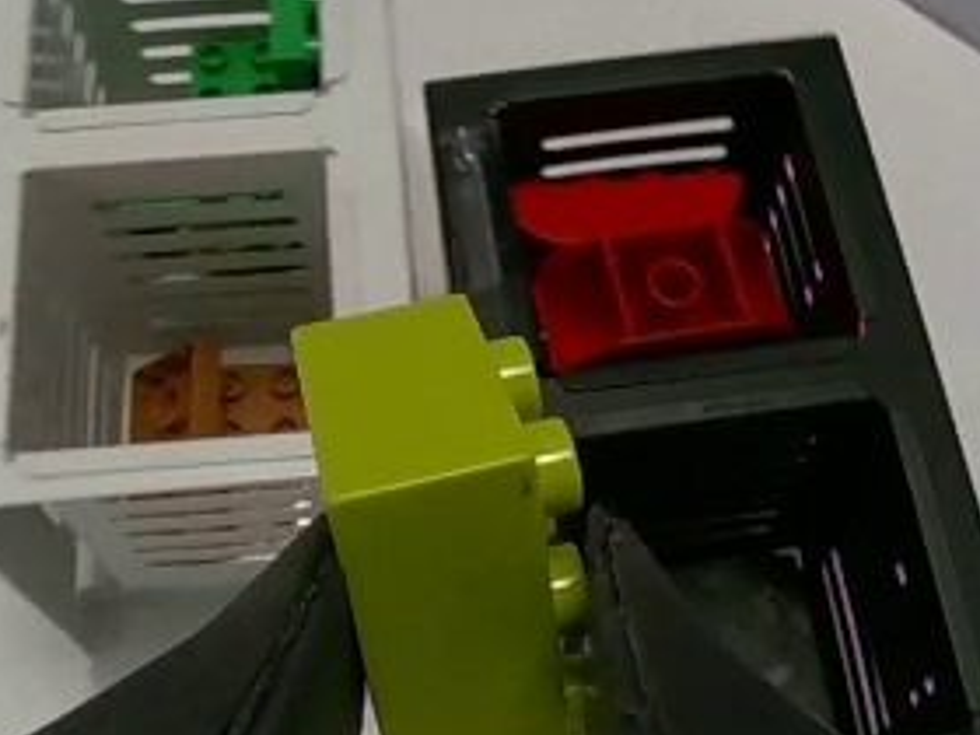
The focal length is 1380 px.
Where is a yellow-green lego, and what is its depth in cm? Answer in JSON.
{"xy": [446, 467], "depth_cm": 12.4}
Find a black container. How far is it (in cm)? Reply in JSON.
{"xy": [789, 463], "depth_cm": 33.9}
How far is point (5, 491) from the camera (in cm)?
29.5
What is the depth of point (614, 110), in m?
0.348
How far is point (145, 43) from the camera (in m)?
0.427
